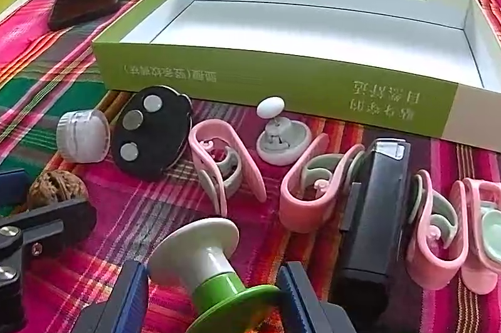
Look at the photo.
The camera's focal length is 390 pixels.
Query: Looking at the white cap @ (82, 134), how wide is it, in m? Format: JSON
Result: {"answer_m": 0.028}
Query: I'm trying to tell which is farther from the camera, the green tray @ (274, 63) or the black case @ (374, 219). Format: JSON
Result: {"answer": "green tray"}
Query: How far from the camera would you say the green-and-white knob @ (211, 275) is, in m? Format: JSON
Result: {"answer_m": 0.114}
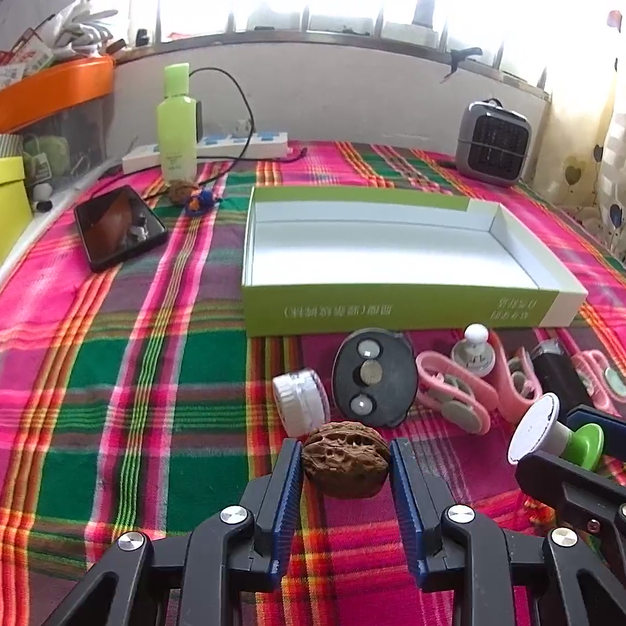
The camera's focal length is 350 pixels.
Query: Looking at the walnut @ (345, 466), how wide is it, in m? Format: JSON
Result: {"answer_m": 0.028}
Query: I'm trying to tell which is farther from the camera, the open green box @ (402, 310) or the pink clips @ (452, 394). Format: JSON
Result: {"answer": "open green box"}
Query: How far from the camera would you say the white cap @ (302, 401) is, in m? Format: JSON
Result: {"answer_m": 0.139}
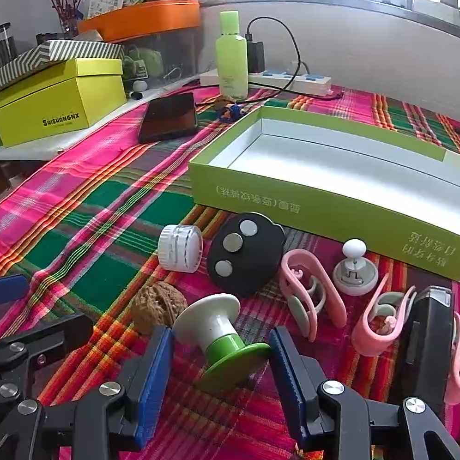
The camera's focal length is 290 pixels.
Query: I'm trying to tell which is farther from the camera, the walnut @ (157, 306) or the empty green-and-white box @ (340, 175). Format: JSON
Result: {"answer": "empty green-and-white box"}
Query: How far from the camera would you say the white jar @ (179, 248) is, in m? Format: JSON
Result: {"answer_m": 0.155}
